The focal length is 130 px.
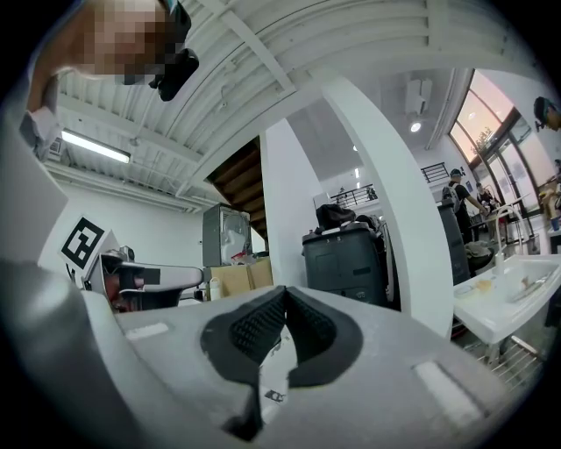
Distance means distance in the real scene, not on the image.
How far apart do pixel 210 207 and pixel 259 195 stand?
1522 millimetres

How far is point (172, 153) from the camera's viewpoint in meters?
1.443

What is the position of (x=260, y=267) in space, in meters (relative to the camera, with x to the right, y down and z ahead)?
(-0.185, 0.354, 0.958)

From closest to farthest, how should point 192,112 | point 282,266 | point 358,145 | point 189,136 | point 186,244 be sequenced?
point 358,145
point 282,266
point 192,112
point 189,136
point 186,244

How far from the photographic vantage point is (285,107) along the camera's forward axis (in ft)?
3.889

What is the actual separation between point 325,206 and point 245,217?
1384 mm

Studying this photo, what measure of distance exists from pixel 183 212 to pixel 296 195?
2.875 meters

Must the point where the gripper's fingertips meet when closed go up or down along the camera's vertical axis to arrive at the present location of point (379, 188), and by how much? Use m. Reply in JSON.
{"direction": "up", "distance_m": 0.220}

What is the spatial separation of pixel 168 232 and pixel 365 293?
3515mm

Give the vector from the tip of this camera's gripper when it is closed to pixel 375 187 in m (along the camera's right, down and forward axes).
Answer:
(0.543, -0.248, 0.585)

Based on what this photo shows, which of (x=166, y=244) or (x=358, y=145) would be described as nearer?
(x=358, y=145)

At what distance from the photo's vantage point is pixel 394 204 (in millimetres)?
486

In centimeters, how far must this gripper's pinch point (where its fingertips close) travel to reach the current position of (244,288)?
92.9

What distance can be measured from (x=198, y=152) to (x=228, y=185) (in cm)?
80.0

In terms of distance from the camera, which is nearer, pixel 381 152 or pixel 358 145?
pixel 381 152

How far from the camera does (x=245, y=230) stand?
1956 millimetres

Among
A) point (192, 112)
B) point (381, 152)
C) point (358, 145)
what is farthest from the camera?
point (192, 112)

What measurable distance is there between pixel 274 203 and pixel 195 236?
2855 millimetres

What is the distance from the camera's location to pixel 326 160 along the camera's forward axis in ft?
18.987

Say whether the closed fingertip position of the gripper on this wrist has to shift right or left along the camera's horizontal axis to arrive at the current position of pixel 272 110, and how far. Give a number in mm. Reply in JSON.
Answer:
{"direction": "left", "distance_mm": 138}

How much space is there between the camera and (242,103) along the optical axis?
4.082ft

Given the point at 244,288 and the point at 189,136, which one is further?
the point at 189,136

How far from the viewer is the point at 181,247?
8.322 ft

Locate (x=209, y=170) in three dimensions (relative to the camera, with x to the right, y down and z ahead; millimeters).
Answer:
(-1247, -809, 1923)

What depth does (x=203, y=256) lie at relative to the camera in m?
1.700

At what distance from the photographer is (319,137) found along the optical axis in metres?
4.793

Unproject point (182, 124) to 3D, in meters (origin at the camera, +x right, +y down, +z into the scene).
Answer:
(-1.366, -1.266, 1.277)
